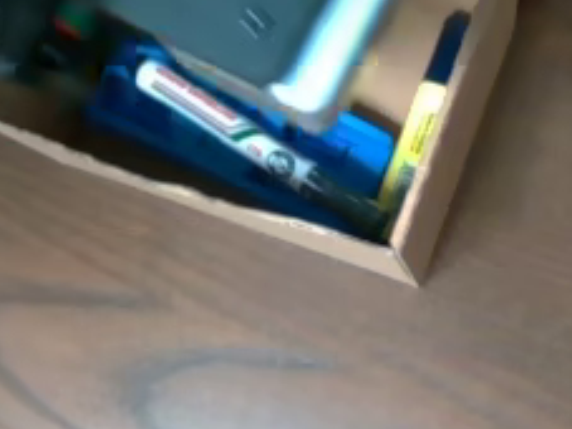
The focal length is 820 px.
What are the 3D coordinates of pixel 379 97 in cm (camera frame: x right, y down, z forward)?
(4.6, -5.6, 39.5)

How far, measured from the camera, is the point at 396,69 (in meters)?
0.396

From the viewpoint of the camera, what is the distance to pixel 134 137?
40.0 centimetres

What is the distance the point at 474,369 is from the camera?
360 millimetres

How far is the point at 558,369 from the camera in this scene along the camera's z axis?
0.351 metres

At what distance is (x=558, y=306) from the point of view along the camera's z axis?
0.357 metres

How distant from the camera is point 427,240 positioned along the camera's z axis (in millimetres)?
337

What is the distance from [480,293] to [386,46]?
0.419 ft

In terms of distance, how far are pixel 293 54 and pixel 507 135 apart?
0.733 ft

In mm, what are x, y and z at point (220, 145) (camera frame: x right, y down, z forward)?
(-28, -31, 378)

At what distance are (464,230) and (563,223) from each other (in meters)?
0.045

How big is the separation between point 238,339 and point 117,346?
0.198ft

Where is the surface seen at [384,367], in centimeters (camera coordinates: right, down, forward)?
(4.6, 7.0, 37.0)

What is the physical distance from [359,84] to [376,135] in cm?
3.5

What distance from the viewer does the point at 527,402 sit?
352 mm

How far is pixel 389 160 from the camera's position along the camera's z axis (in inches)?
14.92

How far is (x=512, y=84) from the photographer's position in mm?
384
